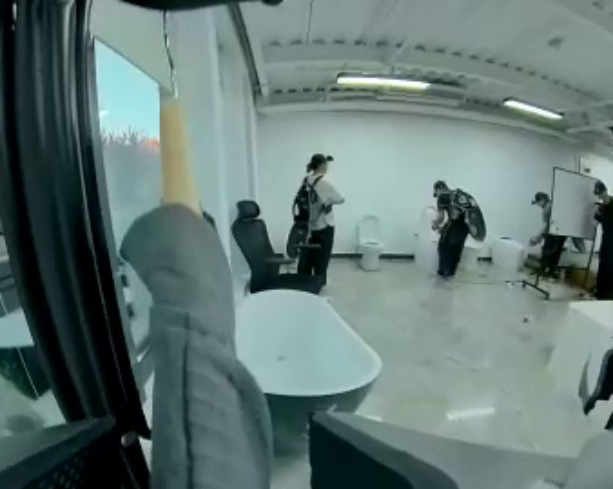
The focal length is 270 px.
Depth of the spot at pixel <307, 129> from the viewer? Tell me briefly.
I'd say 4.46 m.
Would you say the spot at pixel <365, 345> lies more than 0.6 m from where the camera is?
Yes
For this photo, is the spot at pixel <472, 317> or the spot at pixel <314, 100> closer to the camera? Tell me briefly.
the spot at pixel <472, 317>
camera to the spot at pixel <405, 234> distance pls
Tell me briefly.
That's 4.83 m.
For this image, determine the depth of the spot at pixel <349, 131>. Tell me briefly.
The depth is 4.50 m.
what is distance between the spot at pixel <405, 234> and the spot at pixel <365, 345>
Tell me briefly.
Looks like 3.98 m.
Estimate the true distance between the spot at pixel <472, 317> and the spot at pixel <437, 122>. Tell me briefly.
Looks like 3.20 m.
